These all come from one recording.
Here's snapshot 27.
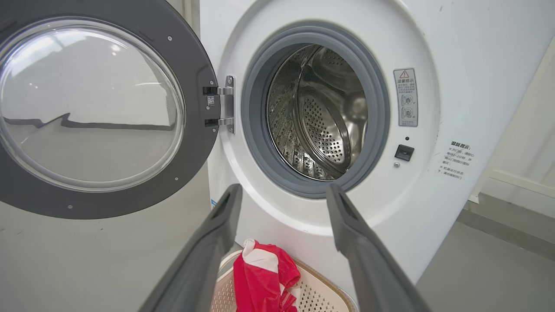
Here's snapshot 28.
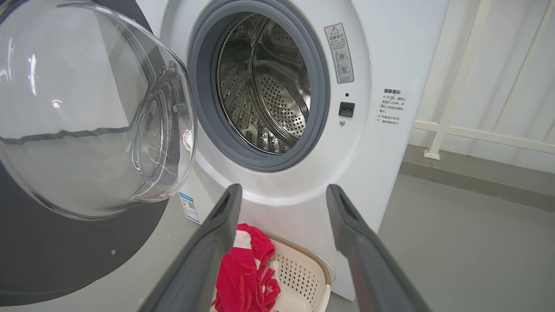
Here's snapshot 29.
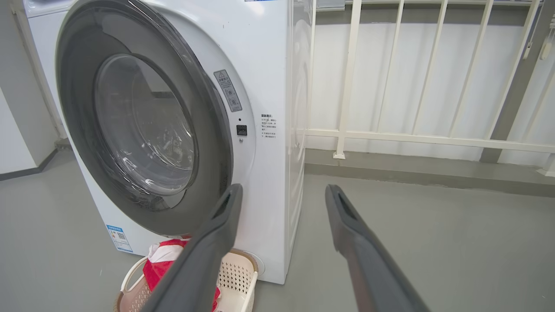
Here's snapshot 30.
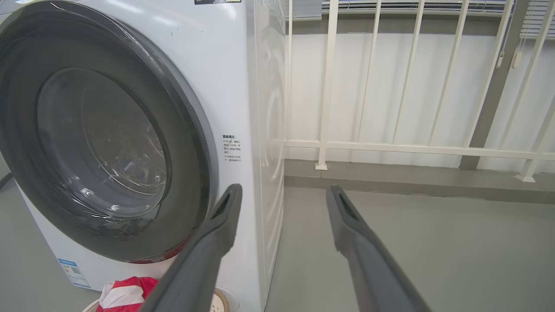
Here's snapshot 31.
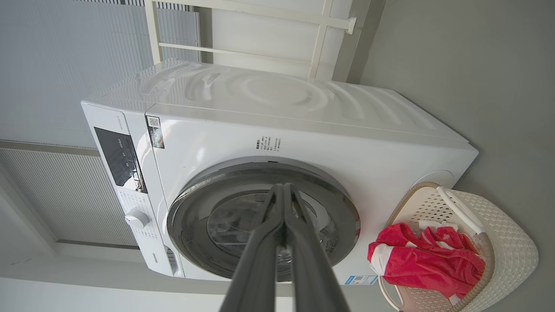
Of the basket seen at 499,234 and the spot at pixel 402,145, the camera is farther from the spot at pixel 402,145.
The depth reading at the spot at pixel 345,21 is 112.0 centimetres.
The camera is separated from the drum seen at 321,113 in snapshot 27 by 80.1 centimetres.
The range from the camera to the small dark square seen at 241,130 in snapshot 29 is 46.4 centimetres.
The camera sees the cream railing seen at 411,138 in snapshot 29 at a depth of 125.7 centimetres.
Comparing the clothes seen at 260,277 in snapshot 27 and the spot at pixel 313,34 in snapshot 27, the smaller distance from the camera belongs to the spot at pixel 313,34 in snapshot 27.
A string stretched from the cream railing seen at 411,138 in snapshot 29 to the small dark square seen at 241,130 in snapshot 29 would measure 119.6 centimetres.
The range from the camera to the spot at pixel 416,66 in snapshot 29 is 119.2 centimetres.
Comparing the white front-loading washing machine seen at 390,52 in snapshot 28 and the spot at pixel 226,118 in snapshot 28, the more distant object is the spot at pixel 226,118 in snapshot 28.
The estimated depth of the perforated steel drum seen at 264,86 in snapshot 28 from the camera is 82.1 centimetres.
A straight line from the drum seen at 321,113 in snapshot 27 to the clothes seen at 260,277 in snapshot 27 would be 60.2 centimetres long.
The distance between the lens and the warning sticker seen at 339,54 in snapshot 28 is 31.8 centimetres.
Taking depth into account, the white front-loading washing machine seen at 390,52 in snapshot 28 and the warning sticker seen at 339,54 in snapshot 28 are 7.4 centimetres apart.
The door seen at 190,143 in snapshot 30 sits 32.9 centimetres from the camera.
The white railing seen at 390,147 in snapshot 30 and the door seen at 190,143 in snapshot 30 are 123.8 centimetres apart.
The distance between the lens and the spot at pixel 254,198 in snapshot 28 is 54.5 centimetres.
